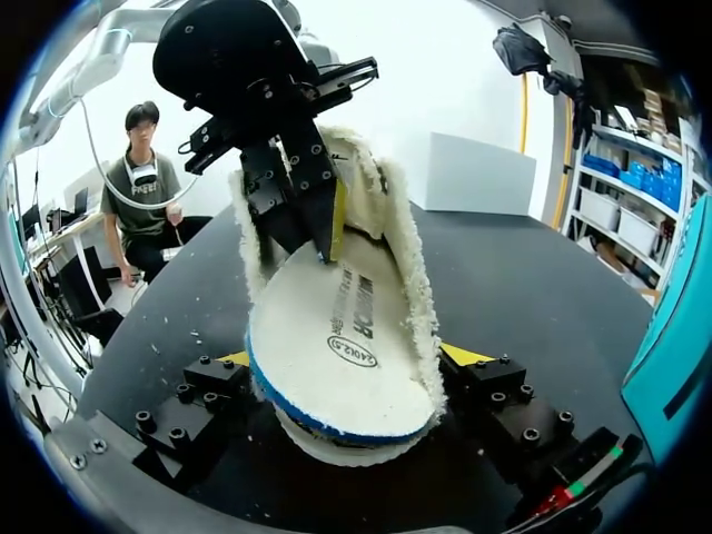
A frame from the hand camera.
From the camera's point of view, is the spot at (169, 328) or the spot at (217, 174) farther away?
Answer: the spot at (217, 174)
What's farther from the viewpoint: the spot at (510, 117) or the spot at (406, 245)?
Answer: the spot at (510, 117)
The spot at (435, 91) and the spot at (359, 168): which one is nearer to the camera?
Answer: the spot at (359, 168)
Check whether the distance from the camera to the spot at (294, 270) exceeds 3 inches. Yes or no?
Answer: yes
